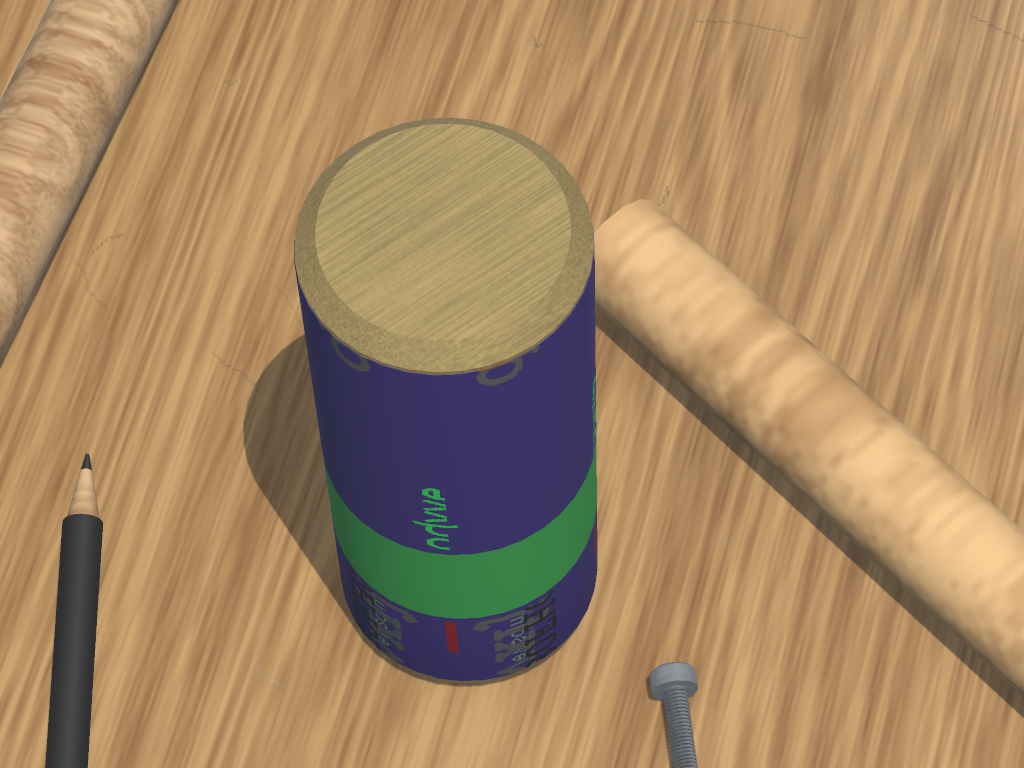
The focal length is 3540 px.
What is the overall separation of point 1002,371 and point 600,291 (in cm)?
8.8

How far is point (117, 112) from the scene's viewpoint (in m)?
0.782

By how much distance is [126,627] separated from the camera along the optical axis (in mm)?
734

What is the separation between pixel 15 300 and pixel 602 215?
0.130 metres

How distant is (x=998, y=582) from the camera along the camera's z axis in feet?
2.316

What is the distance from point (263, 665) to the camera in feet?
2.390

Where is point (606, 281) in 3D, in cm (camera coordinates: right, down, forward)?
(2.0, -2.2, 74.9)

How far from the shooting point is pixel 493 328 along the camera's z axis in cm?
61.1

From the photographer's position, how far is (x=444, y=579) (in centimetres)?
68.1

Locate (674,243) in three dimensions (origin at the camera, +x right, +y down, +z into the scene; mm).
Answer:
(34, -30, 748)

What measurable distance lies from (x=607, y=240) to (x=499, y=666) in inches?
3.79

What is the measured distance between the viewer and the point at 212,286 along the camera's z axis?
0.774 meters

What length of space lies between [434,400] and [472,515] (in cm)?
4.4

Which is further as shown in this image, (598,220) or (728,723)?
(598,220)

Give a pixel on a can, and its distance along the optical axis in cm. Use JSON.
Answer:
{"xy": [455, 392], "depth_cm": 61.8}

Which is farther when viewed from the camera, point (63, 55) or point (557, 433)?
point (63, 55)

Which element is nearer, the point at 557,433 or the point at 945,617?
the point at 557,433

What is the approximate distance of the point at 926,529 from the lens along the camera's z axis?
0.713 metres
